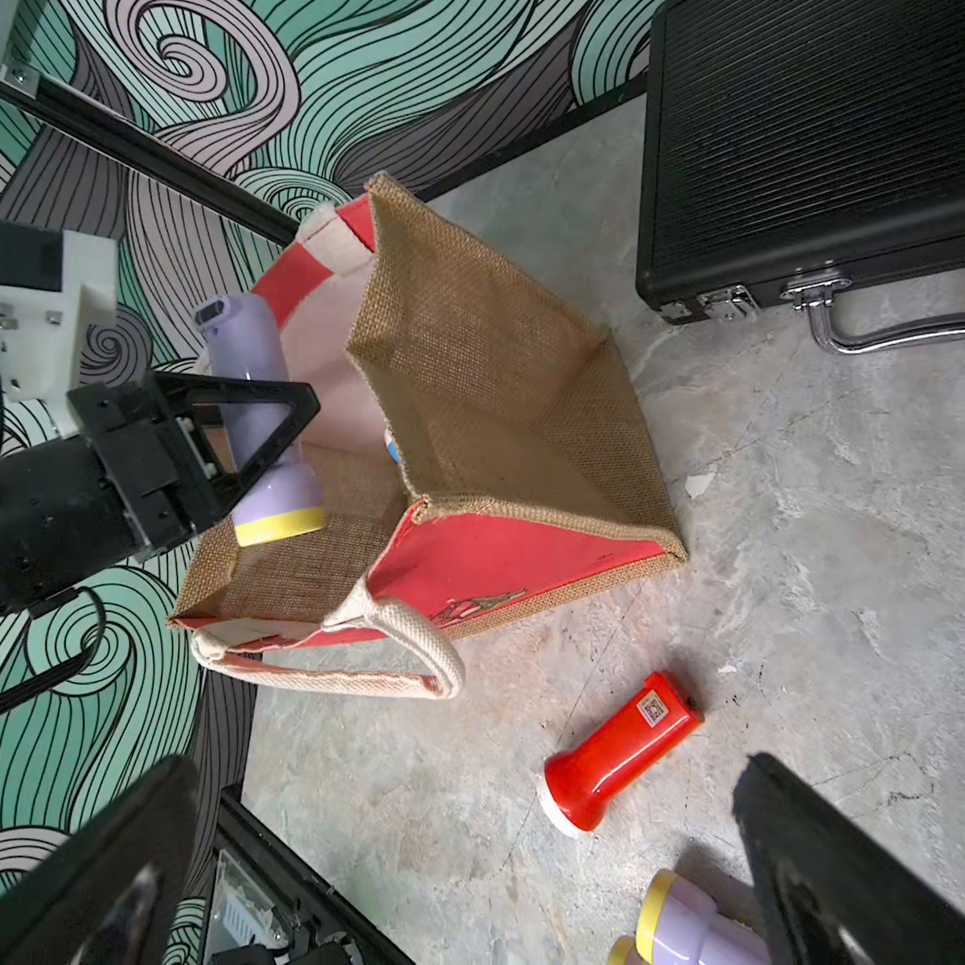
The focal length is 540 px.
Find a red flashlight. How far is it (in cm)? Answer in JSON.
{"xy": [587, 775], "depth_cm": 35.6}
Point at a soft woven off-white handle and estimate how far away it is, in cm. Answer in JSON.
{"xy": [362, 611], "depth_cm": 24.0}
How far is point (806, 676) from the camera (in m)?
0.312
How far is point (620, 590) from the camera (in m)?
0.394
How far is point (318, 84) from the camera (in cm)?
56.1
